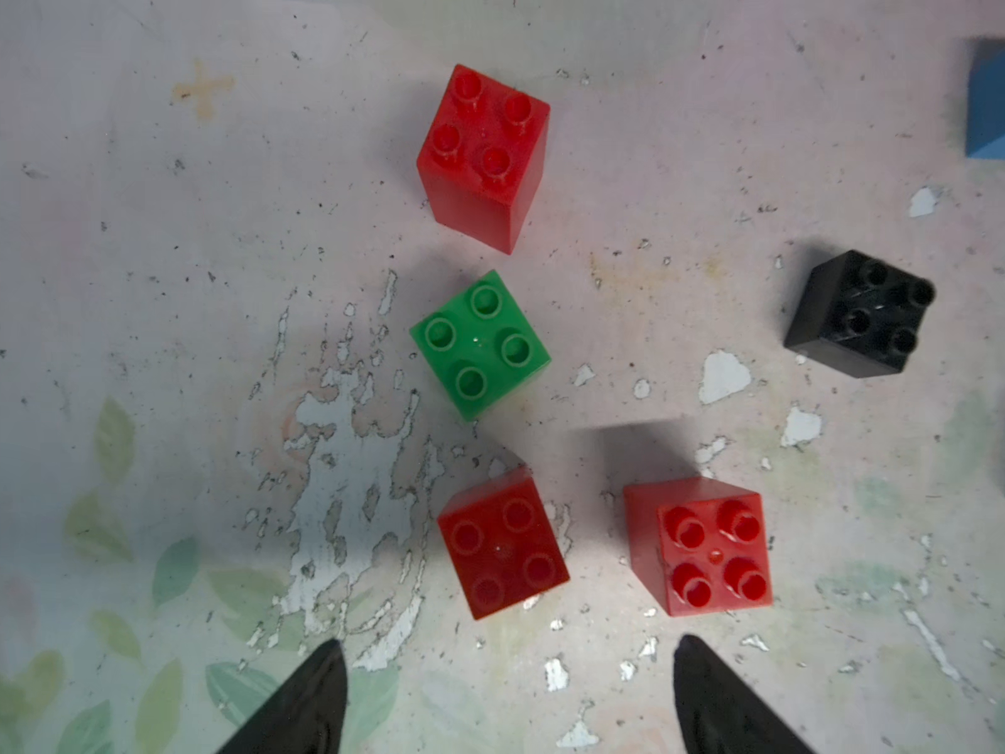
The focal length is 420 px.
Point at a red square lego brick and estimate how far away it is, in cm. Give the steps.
Position in the image: (495, 527)
Edges: (452, 561), (549, 523)
Size in pixels = sqrt((549 - 452)**2 + (561 - 523)**2) = 104 px
True size ~ 3.1 cm
Depth = focal length * true size / size in pixels = 420 * 3.1 / 104 = 12.5 cm
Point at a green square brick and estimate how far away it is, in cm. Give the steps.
Position in the image: (479, 344)
Edges: (451, 300), (510, 391)
Size in pixels = sqrt((510 - 451)**2 + (391 - 300)**2) = 108 px
True size ~ 3.1 cm
Depth = focal length * true size / size in pixels = 420 * 3.1 / 108 = 12.1 cm
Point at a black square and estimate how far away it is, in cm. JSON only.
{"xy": [864, 305], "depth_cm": 14.4}
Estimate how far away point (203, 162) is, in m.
0.168
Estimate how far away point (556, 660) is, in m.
0.163
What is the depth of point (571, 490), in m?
0.164
